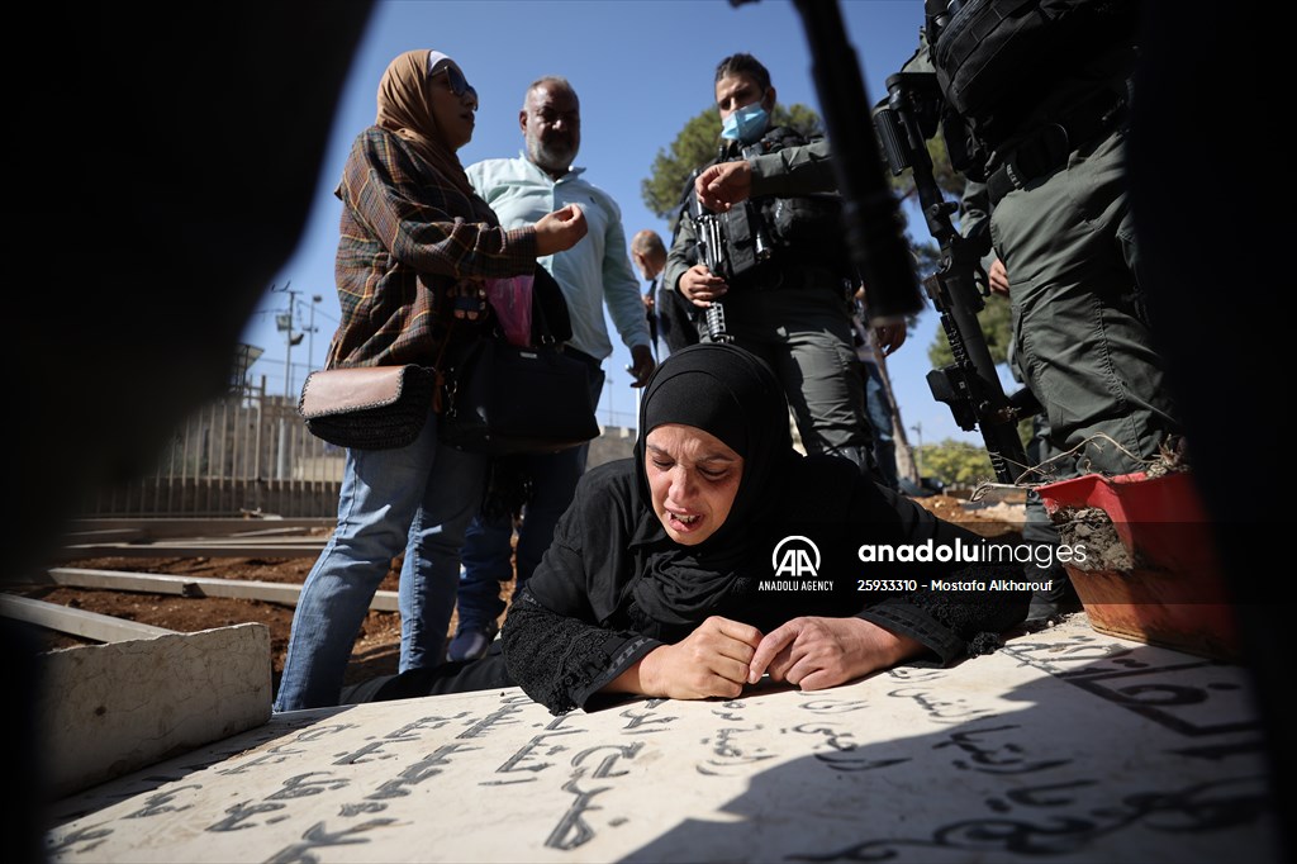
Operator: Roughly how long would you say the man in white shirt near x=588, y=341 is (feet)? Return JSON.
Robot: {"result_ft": 4.9}
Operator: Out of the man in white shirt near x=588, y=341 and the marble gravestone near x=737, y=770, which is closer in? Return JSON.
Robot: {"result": "marble gravestone"}
